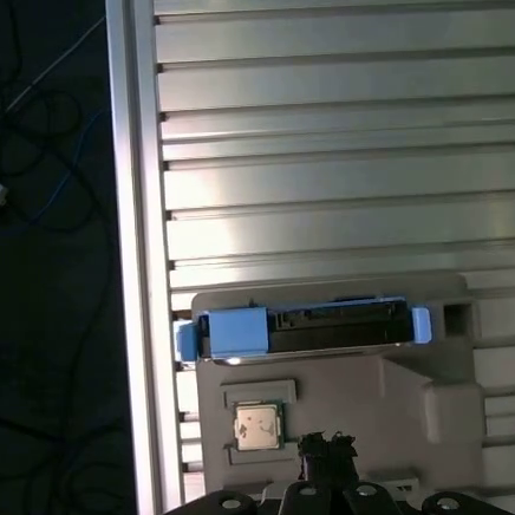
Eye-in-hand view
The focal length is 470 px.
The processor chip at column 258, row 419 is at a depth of 34.6 cm.
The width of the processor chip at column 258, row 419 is 3.3 cm.
